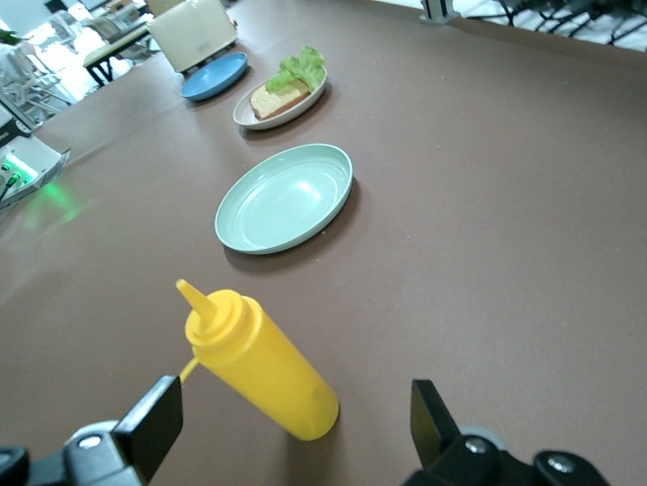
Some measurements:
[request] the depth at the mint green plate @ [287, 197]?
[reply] Approximately 53.2cm
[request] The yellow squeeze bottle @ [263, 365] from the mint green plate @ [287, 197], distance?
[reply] Approximately 33.1cm
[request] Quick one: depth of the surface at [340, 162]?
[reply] Approximately 52.2cm
